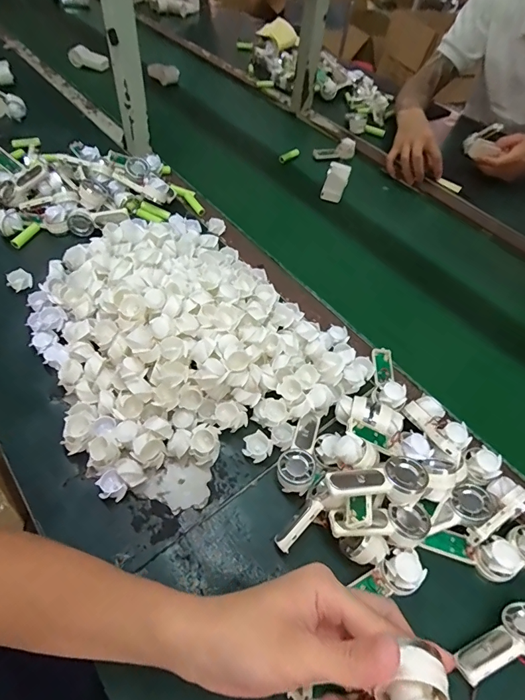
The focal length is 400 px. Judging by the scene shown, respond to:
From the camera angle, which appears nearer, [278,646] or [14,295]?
[278,646]

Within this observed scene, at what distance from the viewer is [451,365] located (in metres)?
0.754

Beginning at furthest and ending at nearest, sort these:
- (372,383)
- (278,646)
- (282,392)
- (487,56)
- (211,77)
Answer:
(211,77) > (487,56) > (372,383) > (282,392) > (278,646)

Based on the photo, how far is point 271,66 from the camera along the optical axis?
109.2cm

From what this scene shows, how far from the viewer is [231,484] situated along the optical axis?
424 mm

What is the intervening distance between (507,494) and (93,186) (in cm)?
68.5

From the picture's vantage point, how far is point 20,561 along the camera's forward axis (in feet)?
1.057

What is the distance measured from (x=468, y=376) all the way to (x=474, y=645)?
1.626 feet

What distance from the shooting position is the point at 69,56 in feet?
3.416

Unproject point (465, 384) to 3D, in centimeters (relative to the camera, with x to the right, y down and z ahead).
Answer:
(38.8, 6.5, 75.6)

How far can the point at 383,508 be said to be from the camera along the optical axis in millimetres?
383

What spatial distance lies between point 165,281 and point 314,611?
0.390 metres

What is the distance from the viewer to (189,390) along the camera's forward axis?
0.445 meters

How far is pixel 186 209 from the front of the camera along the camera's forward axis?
0.701 metres

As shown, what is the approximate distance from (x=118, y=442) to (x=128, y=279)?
0.642 feet

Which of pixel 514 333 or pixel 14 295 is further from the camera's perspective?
pixel 514 333

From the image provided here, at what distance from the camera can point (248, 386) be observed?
449 millimetres

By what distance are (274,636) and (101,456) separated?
254 mm

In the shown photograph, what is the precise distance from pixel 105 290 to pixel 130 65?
1.500 feet

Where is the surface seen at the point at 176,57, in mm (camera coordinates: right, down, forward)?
(-261, -891, 1206)

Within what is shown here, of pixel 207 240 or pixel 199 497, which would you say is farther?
pixel 207 240

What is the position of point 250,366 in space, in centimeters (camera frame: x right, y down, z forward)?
(-1.4, 1.8, 44.5)

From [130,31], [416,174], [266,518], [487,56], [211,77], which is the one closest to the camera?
[266,518]
